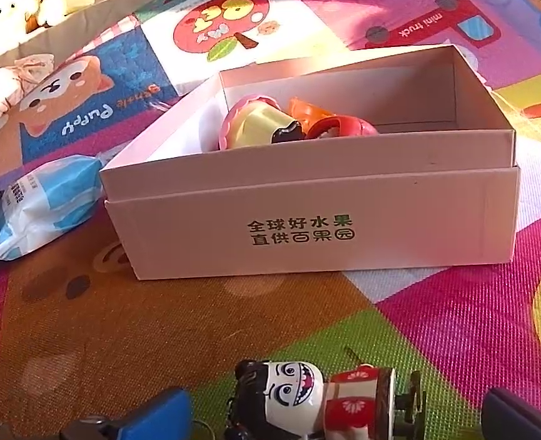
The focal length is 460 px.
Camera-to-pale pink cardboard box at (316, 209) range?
20.6 cm

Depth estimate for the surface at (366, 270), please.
21.9 cm

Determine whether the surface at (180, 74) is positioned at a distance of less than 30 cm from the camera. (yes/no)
no

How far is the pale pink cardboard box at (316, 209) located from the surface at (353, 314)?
4.9 cm

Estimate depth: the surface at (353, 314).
19.6 cm

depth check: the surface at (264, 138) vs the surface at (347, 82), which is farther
the surface at (347, 82)

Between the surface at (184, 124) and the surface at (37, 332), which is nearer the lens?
the surface at (37, 332)

